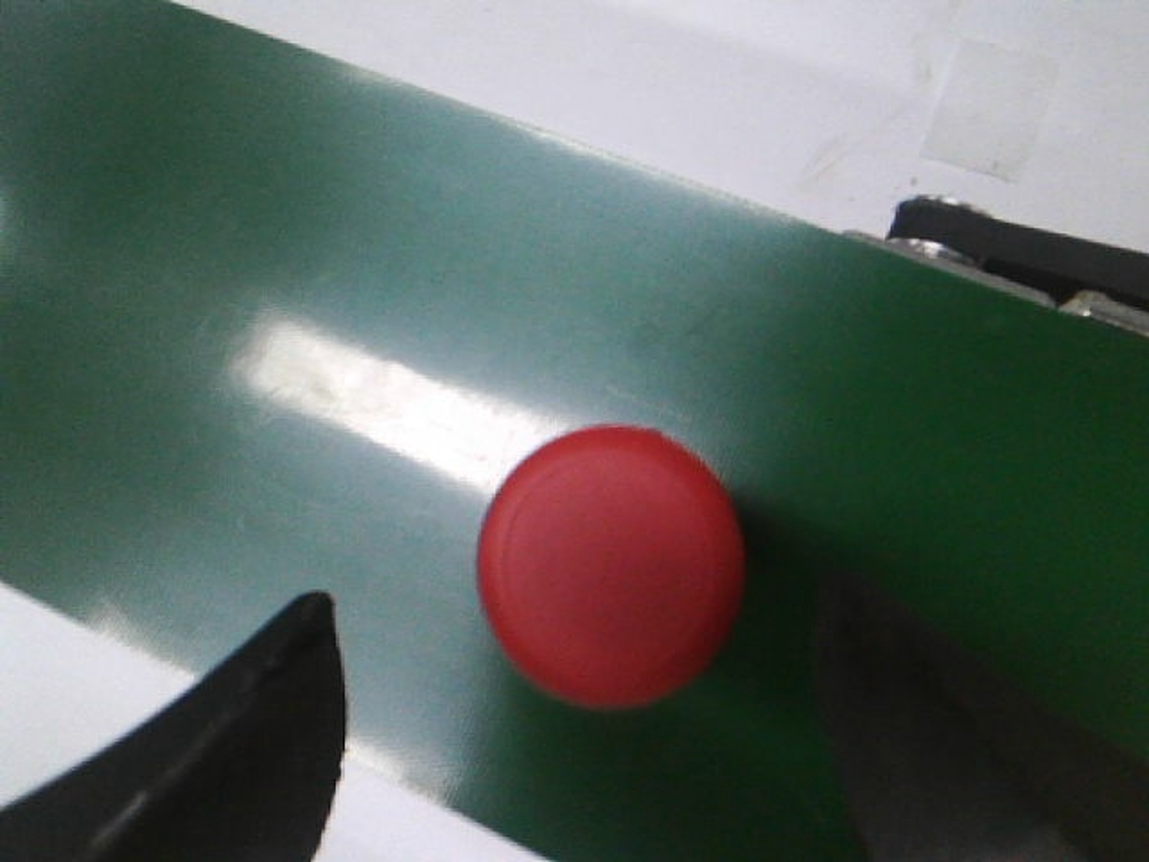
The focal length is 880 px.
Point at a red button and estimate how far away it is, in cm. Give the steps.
Location: (613, 564)
Endpoints: (610, 426), (610, 706)
Span in the image = 706 − 426 = 280 px
Physical span ≈ 4.5 cm
Distance from the camera = focal length × physical span / span in the image = 880 × 4.5 / 280 = 14.1 cm
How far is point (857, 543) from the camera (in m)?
0.191
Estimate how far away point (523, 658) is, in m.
0.142
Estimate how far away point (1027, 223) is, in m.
0.266
